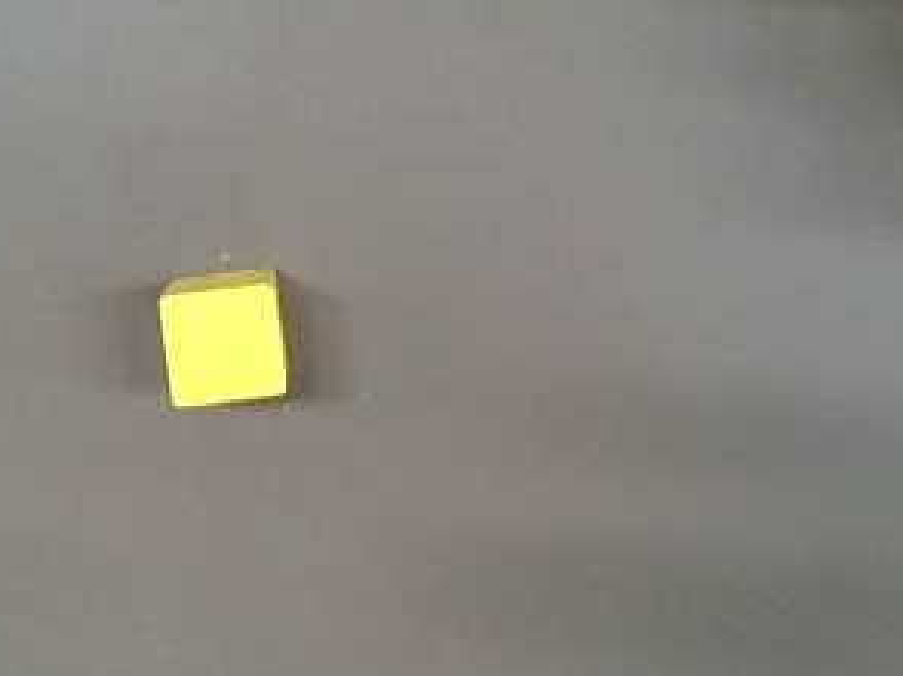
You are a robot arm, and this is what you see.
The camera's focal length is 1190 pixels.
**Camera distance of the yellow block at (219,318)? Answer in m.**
~0.505 m

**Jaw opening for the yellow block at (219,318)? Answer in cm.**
~5.0 cm

